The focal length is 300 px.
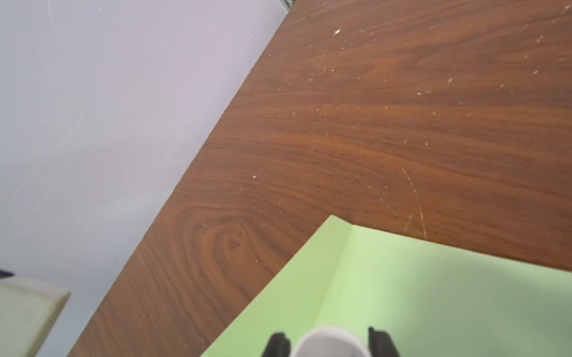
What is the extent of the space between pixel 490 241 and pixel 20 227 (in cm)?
49.9

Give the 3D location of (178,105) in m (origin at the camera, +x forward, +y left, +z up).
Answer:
(0.486, 0.163, 0.106)

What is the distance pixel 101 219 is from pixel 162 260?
0.144 meters

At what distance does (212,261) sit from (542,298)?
0.834 feet

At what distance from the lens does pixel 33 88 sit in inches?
15.38

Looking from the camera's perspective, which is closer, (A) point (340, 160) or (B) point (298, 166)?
(A) point (340, 160)

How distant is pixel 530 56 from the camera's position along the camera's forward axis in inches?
7.00

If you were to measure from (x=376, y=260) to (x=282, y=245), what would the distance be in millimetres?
85

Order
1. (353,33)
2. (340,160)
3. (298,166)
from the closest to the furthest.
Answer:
(340,160)
(298,166)
(353,33)

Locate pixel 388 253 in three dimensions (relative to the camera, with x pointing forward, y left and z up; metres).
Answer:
(0.176, -0.063, -0.043)

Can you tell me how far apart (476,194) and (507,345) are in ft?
0.233

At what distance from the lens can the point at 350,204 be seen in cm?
21.6

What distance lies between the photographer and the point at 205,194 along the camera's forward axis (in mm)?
396

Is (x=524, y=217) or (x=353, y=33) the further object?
(x=353, y=33)

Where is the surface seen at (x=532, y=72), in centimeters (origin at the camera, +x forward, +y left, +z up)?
(17.2, -15.5, 6.2)

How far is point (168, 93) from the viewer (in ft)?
1.557

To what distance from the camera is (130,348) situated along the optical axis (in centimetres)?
30.2

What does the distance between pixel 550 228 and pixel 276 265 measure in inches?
6.83

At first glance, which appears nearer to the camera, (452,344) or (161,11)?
(452,344)

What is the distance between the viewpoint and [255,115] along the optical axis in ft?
1.461

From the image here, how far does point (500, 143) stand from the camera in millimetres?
162

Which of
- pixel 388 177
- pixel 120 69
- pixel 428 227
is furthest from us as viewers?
pixel 120 69

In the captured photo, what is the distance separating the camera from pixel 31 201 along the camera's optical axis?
1.321 ft
